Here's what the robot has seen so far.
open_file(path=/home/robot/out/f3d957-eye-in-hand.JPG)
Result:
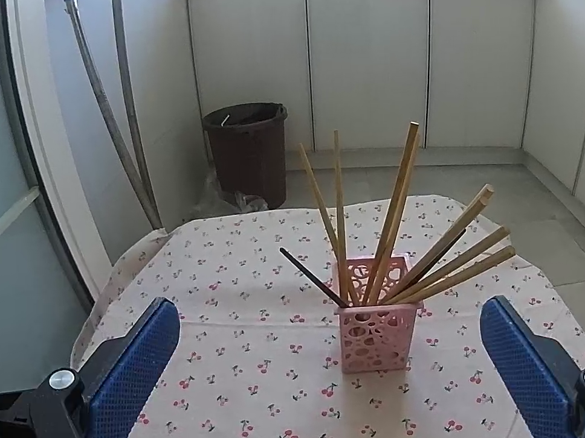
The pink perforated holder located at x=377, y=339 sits 32.6 centimeters from the camera.
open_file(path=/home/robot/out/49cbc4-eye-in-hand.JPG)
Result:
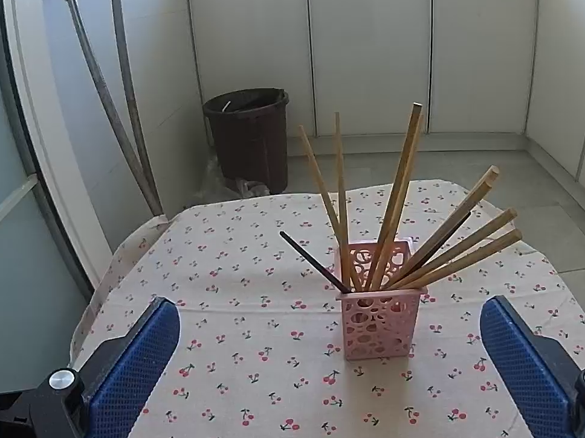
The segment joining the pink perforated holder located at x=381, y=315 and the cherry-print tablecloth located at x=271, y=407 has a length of 13.8 centimeters.
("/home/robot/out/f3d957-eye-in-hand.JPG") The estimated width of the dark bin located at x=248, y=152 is 22.1 centimeters.
